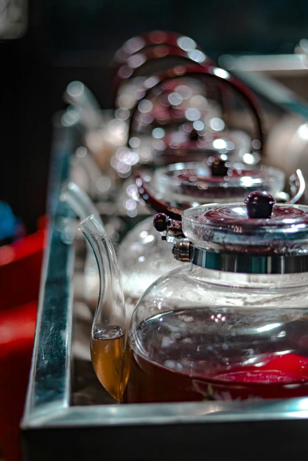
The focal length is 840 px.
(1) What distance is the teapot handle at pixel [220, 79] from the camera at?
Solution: 88.1 centimeters, roughly.
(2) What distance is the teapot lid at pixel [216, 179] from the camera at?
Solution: 67.6 centimeters, roughly.
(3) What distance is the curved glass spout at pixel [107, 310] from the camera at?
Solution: 54.3 centimeters, roughly.
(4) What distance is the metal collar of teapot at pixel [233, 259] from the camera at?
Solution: 48.8 centimeters, roughly.
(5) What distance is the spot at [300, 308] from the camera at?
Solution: 49.6 centimeters, roughly.
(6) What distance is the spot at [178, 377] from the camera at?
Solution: 48.6 centimeters, roughly.
